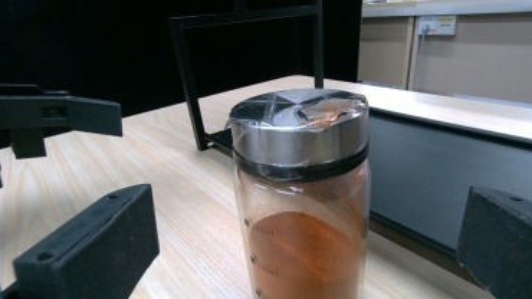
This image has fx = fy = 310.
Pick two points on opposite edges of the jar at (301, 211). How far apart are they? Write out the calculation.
Real span ≈ 5.8 cm
Endpoints: (239, 213), (367, 210)
Span in pixels = √((367 − 239)² + (213 − 210)²) = 128 px
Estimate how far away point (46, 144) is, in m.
0.449
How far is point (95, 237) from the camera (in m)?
0.063
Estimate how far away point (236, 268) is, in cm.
20.8
